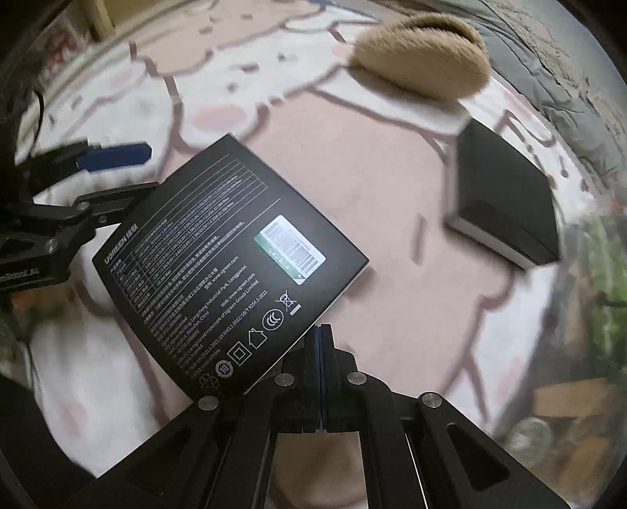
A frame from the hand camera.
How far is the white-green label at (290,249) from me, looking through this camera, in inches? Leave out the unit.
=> 3.7
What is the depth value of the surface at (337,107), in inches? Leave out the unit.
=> 7.2
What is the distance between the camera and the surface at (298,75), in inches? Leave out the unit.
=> 7.7
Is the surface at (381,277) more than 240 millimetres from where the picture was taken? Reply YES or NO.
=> NO.
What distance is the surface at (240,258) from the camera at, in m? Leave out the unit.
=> 0.091
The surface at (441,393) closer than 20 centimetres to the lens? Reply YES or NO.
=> YES.
